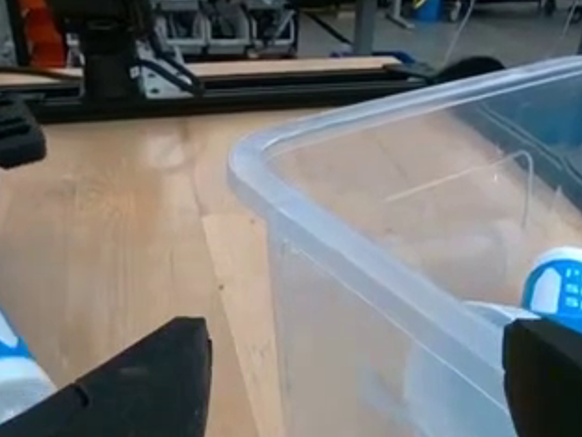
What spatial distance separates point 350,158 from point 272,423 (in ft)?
0.447

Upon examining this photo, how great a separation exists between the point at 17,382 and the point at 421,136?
189mm

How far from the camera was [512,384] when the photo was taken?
0.322 feet

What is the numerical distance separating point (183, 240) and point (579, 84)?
0.270m

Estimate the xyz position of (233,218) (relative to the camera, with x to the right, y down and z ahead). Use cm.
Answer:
(-4.3, 0.0, 45.9)

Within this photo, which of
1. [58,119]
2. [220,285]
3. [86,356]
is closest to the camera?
[86,356]

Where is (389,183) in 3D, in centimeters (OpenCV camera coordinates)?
(4.3, -1.5, 26.4)

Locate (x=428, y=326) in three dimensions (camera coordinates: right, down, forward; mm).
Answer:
(34, 27, 147)

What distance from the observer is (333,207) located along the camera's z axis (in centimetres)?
25.0

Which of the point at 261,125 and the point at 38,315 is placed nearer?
the point at 38,315

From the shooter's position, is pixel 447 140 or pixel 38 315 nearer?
pixel 447 140

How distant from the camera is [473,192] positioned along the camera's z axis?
1.008ft

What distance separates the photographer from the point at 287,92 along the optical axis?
66.4cm

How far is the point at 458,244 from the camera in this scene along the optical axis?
316mm

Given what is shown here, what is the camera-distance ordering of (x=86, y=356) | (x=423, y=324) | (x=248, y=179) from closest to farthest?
1. (x=423, y=324)
2. (x=248, y=179)
3. (x=86, y=356)

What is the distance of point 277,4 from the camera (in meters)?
2.241

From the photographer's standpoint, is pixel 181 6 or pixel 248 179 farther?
pixel 181 6

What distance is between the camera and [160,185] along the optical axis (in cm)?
50.2

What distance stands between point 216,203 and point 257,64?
0.372 meters

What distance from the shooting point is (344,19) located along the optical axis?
3.579 meters

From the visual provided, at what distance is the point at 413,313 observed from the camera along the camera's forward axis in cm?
15.0

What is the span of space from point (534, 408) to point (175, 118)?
576 mm

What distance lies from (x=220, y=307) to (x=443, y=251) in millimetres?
139
